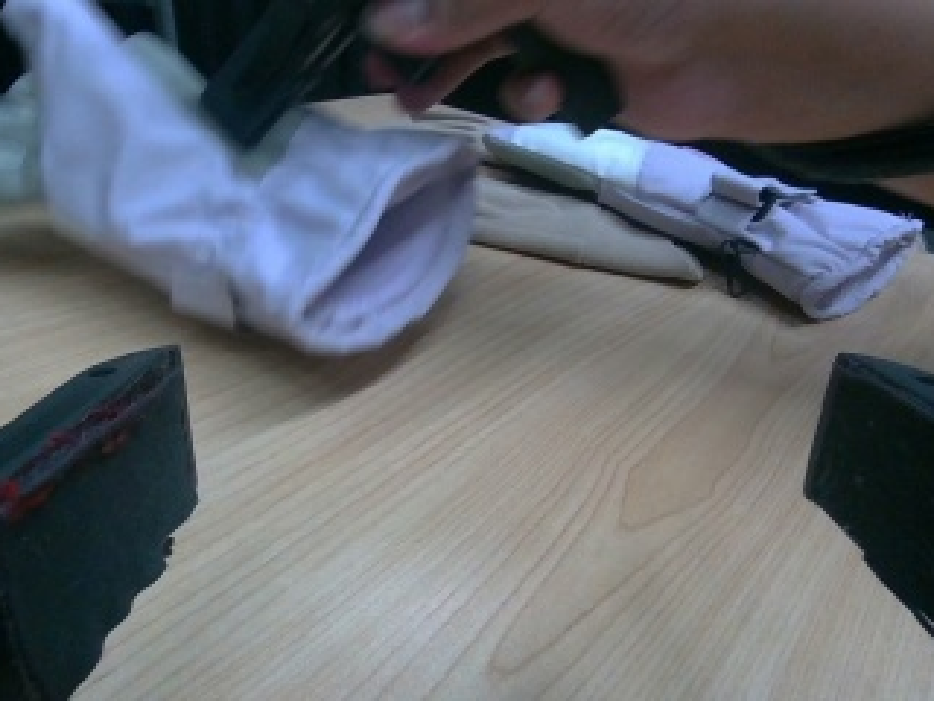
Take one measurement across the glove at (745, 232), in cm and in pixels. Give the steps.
Real span ≈ 23.2 cm
Endpoints: (490, 151), (890, 278)
Span in the image = √((890 − 490)² + (278 − 151)²) = 420 px
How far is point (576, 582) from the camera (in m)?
0.159
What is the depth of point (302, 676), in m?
0.134
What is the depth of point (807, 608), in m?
0.158
